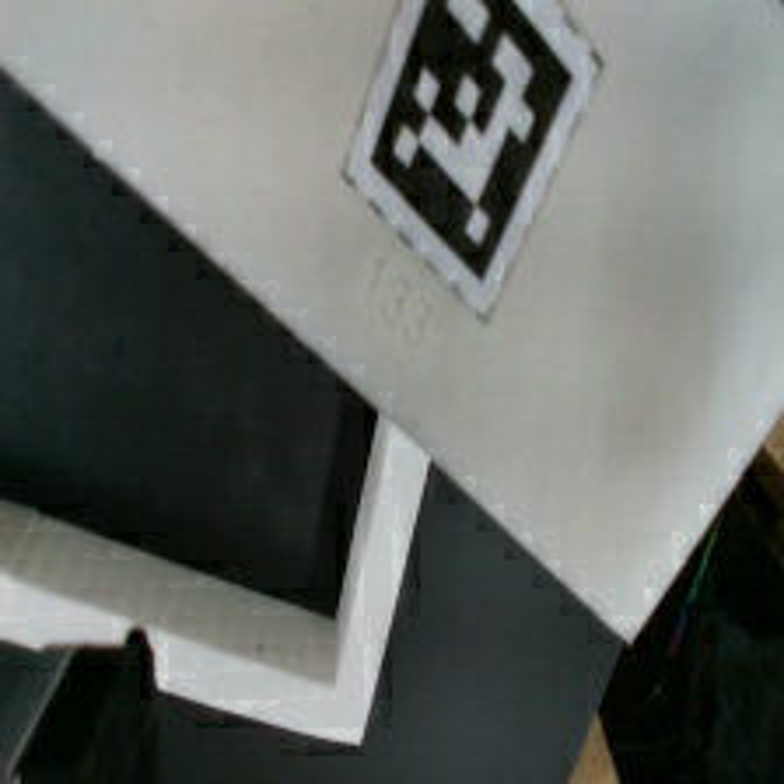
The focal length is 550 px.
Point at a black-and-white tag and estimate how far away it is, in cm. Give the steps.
Pixel: (470, 110)
Edges: (371, 91), (552, 174)
Apparent size = √((552 − 371)² + (174 − 91)²) = 199 px
Real size ≈ 2.6 cm
Distance = focal length × real size ÷ apparent size = 550 × 2.6 ÷ 199 = 7.2 cm
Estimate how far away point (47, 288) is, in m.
0.248
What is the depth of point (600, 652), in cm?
34.2
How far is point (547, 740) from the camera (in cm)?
35.7
